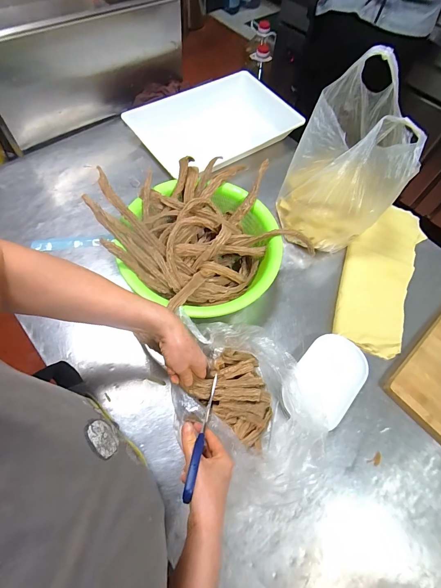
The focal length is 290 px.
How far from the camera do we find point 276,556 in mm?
411

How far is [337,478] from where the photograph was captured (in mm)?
456

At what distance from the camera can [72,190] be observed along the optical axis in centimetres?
66.2

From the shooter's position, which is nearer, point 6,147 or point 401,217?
point 401,217

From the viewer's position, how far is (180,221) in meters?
0.527

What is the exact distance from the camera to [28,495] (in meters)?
0.157

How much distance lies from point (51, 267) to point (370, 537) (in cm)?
56.6

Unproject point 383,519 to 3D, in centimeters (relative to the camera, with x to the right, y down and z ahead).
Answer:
(24.3, 33.8, 43.8)

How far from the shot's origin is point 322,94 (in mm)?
547

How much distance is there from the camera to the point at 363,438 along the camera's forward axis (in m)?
0.486

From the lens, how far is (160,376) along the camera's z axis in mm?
514

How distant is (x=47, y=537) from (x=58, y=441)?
5.1 cm

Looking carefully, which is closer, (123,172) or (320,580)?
(320,580)

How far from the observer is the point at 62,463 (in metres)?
0.184

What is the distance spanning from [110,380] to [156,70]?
839 mm

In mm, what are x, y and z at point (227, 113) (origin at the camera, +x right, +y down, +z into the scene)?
(19, -515, 836)

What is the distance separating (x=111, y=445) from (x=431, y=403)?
521 millimetres

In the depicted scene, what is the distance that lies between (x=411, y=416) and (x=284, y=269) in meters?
0.345

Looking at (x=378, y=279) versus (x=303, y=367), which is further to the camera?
(x=378, y=279)

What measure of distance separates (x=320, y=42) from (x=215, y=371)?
4.269 ft

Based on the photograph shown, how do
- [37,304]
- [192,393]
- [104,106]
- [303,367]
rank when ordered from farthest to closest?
[104,106] → [303,367] → [192,393] → [37,304]

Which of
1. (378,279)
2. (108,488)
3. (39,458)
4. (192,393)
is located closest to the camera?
(39,458)

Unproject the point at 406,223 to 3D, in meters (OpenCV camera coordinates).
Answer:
(0.438, -0.167, 0.689)
